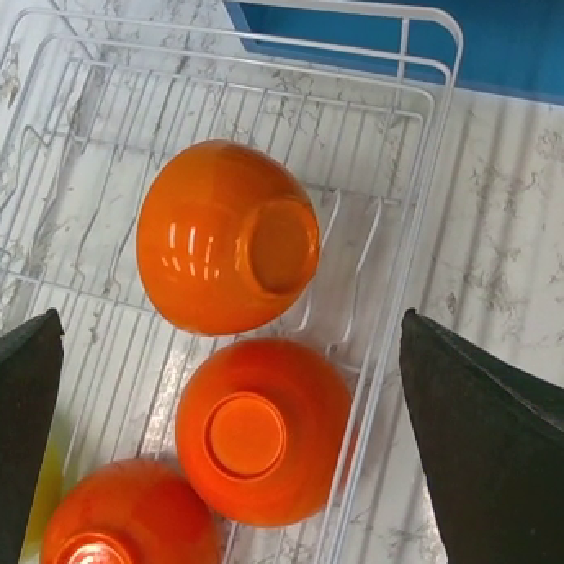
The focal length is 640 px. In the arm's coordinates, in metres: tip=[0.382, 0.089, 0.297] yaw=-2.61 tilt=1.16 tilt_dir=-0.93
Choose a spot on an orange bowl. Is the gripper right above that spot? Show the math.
Orange bowl: pixel (228, 237)
Spot straight below the gripper: (331, 387)
Offset right in the image ≈ -0.041 m
Offset up in the image ≈ 0.072 m
Image right, in the arm's axes = (cos(yaw), sin(yaw)) = (cos(-2.61), sin(-2.61)) = (-0.862, -0.507)
Image up, in the arm's axes = (-sin(yaw), cos(yaw)) = (0.507, -0.862)
Move = offset right × image right + offset up × image up = -0.041 × (-0.862, -0.507) + 0.072 × (0.507, -0.862) = (0.072, -0.041) m
Target = tip + move = (0.382, 0.089) + (0.072, -0.041) = (0.454, 0.048) m
Length of the move = √(0.072² + (-0.041)²) = 0.083 m
Lined up (within 0.02 m)? 0.083 ≥ 0.02, so no
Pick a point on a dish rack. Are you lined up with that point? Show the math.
Dish rack: pixel (82, 79)
Spot straight below the gripper: (331, 387)
Offset right in the image ≈ -0.192 m
Offset up in the image ≈ 0.248 m
Image right, in the arm's axes = (cos(yaw), sin(yaw)) = (cos(-2.61), sin(-2.61)) = (-0.862, -0.507)
Image up, in the arm's axes = (-sin(yaw), cos(yaw)) = (0.507, -0.862)
Move = offset right × image right + offset up × image up = -0.192 × (-0.862, -0.507) + 0.248 × (0.507, -0.862) = (0.291, -0.116) m
Target = tip + move = (0.382, 0.089) + (0.291, -0.116) = (0.673, -0.027) m
Length of the move = √(0.291² + (-0.116)²) = 0.313 m
Lined up (within 0.02 m)? 0.313 ≥ 0.02, so no
